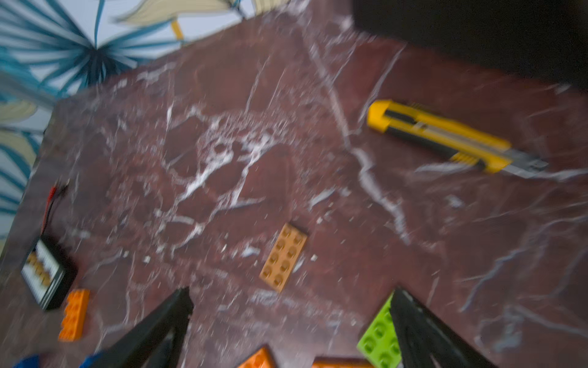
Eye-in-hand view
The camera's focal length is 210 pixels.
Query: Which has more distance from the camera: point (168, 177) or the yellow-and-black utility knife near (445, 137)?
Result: point (168, 177)
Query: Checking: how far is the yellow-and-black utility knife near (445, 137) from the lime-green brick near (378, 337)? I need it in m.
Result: 0.191
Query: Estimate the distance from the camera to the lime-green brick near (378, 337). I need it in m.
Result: 0.190
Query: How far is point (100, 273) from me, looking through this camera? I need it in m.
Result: 0.349
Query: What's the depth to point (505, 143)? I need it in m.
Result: 0.191
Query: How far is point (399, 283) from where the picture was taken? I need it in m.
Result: 0.204
